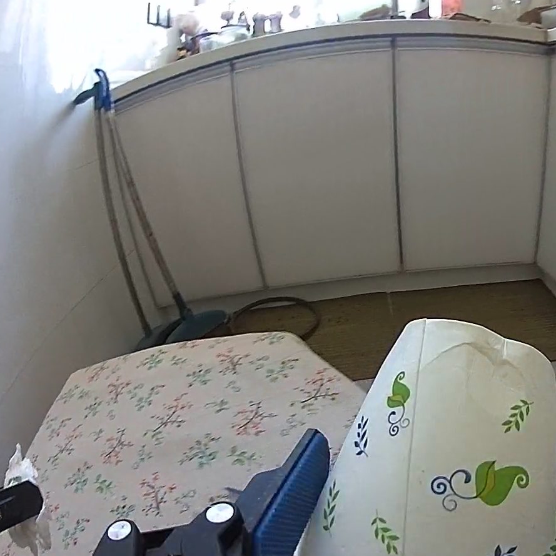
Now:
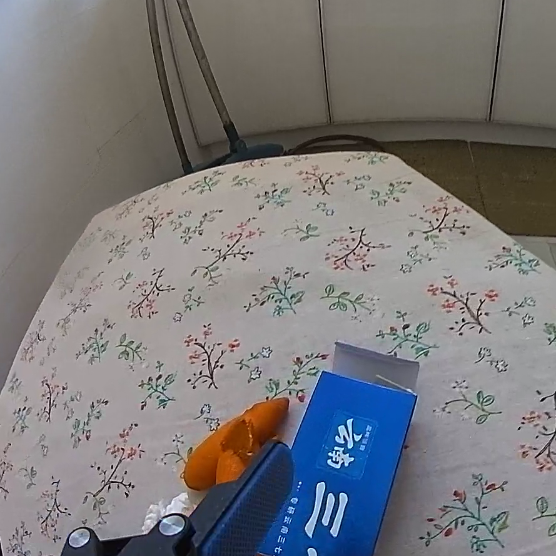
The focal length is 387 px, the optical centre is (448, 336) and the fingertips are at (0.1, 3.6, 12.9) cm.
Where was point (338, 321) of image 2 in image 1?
[237, 472]
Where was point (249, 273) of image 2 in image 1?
[182, 437]
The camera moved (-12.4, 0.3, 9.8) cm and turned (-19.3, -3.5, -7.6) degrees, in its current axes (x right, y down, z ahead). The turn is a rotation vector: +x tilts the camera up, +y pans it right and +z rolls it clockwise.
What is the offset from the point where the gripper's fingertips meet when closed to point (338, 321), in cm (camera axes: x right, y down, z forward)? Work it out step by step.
Match in image 1: (237, 472)
Lens distortion: too large to triangulate
Estimated depth: about 27.9 cm
Right of the camera: about -8.2 cm
Down from the camera: about -1.1 cm
From the fingertips = (right, down, depth) - fingertips = (-8.2, -1.1, 27.9) - (0.1, 3.6, 12.9) = (-8.3, -4.7, 15.0) cm
Between the fingers? no
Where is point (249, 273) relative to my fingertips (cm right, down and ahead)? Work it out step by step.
Match in image 1: (182, 437)
Lens distortion: too large to triangulate
Estimated depth: about 29.6 cm
Right of the camera: about -16.9 cm
Down from the camera: about -5.4 cm
From the fingertips = (right, down, depth) - fingertips = (-16.9, -5.4, 29.6) - (0.1, 3.6, 12.9) = (-17.0, -9.0, 16.7) cm
Between the fingers? no
